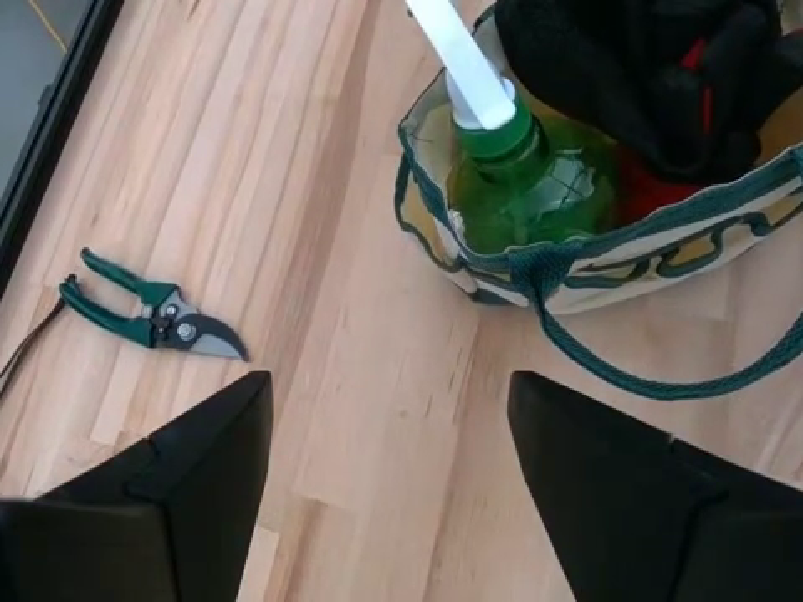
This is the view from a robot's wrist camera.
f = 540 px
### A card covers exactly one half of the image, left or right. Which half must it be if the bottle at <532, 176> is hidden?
right

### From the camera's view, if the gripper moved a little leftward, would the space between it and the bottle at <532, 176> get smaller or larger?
larger

